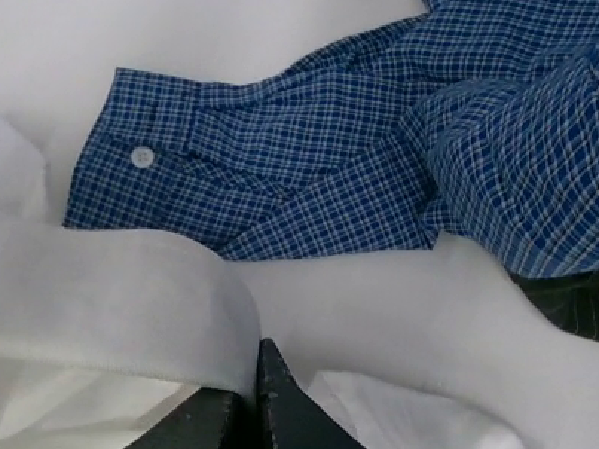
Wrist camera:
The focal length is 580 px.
depth from camera for the spot at pixel column 67, row 174
340 millimeters
What is the depth value of the spot at pixel column 40, row 84?
352 millimeters
What distance is the spot at pixel column 452, row 82 from the camera at?
331 millimeters
Work out how far the spot at pixel column 324, row 149 is from the camera's viewpoint.
335 millimeters
Looking at this photo, what's the depth of the spot at pixel column 130, row 370?
103 millimeters
How far from the camera would you say the spot at pixel column 596, row 79 is?
155 millimeters
How far back from the lens is the spot at pixel column 485, row 127?
223 millimeters
What's the length of the vector from the spot at pixel column 40, row 84 to the spot at pixel column 324, row 149?
177 millimeters
